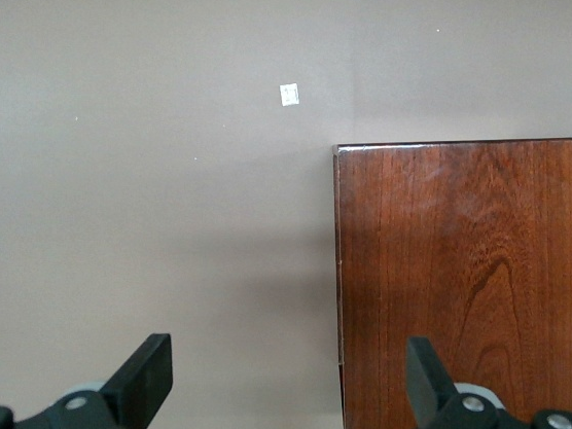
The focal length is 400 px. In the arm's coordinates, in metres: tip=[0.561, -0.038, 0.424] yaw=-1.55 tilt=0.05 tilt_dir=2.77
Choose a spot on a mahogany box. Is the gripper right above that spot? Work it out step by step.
Mahogany box: pixel (471, 284)
Going straight down, the gripper lands at: (314, 197)
Offset right in the image ≈ 0.158 m
Offset up in the image ≈ -0.059 m
Image right, in the arm's axes = (cos(yaw), sin(yaw)) = (cos(-1.55), sin(-1.55)) = (0.021, -1.000)
Image up, in the arm's axes = (-sin(yaw), cos(yaw)) = (1.000, 0.021)
Move = offset right × image right + offset up × image up = 0.158 × (0.021, -1.000) + (-0.059) × (1.000, 0.021) = (-0.056, -0.159) m
Goal = tip + move = (0.561, -0.038) + (-0.056, -0.159) = (0.505, -0.197) m
Length of the move = √((-0.056)² + (-0.159)²) = 0.169 m
Lined up (within 0.02 m)? 0.169 ≥ 0.02, so no
